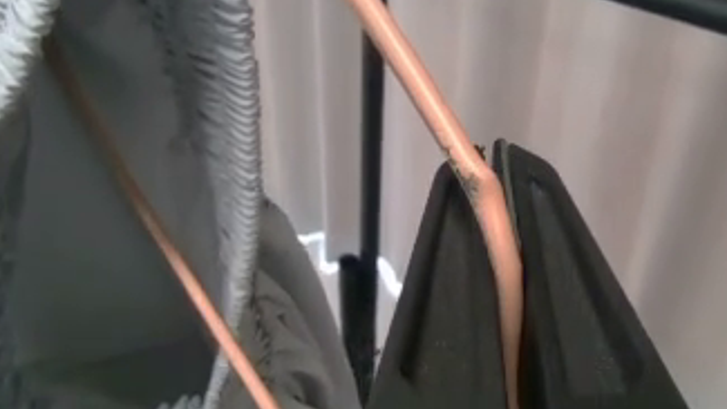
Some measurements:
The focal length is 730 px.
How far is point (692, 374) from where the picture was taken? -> That's 134.7 centimetres.
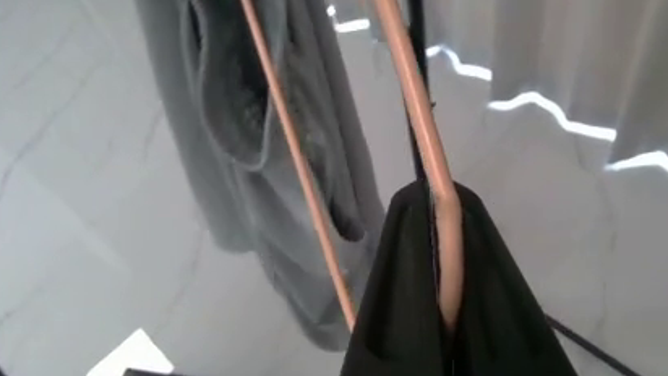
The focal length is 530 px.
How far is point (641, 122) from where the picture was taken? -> That's 129.4 centimetres.
